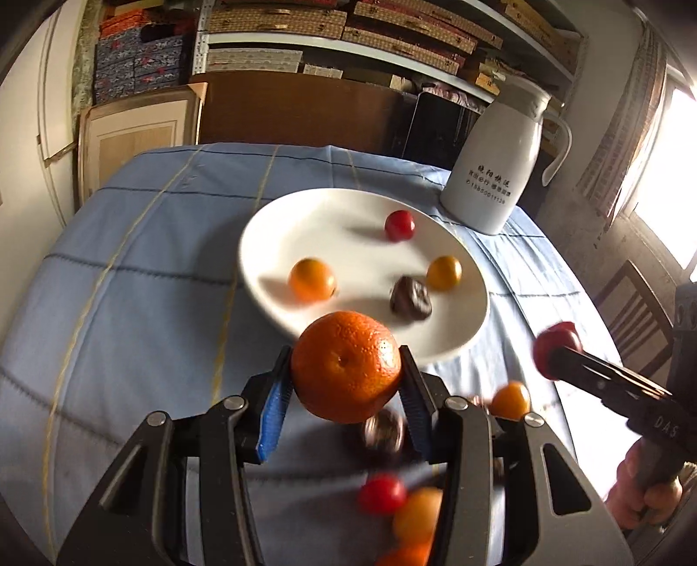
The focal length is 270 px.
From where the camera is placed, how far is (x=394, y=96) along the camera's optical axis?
915mm

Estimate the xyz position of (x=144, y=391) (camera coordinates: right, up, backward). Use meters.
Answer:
(-0.151, -0.079, -0.149)

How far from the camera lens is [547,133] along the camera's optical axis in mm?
1040

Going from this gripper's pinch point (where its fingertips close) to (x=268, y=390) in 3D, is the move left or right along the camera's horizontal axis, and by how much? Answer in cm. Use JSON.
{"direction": "left", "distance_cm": 2.6}

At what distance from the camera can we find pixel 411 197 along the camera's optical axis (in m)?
0.45

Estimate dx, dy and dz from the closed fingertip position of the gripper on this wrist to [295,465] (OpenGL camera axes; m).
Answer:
(-0.032, -0.084, -0.017)

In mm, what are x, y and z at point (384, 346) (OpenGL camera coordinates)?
(15, -22, -99)

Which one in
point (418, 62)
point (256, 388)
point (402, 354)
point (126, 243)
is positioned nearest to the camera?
point (256, 388)

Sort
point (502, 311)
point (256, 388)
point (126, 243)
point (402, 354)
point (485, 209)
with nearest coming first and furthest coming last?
point (256, 388) → point (402, 354) → point (126, 243) → point (502, 311) → point (485, 209)

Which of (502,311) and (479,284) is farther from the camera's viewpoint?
(502,311)

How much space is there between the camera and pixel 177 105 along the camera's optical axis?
712 millimetres

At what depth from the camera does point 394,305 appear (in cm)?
23.8

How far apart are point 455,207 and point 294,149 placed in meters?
0.34

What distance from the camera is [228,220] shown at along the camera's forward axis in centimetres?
30.1

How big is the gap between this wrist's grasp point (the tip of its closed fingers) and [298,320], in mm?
90

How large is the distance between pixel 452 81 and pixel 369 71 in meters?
0.39

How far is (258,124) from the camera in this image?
2.960ft

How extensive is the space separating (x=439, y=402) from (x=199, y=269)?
0.804 ft

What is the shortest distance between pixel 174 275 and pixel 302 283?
0.445ft

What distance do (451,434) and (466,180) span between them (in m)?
0.45

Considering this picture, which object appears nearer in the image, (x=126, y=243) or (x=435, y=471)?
(x=435, y=471)

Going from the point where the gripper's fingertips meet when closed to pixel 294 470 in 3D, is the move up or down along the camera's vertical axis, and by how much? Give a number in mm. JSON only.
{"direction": "down", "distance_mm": 86}

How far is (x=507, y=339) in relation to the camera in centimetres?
26.6

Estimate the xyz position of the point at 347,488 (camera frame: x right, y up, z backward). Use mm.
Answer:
(2, -135, -142)

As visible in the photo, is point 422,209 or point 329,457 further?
point 422,209

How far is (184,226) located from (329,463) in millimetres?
292

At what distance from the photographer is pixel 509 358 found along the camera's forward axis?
0.25m
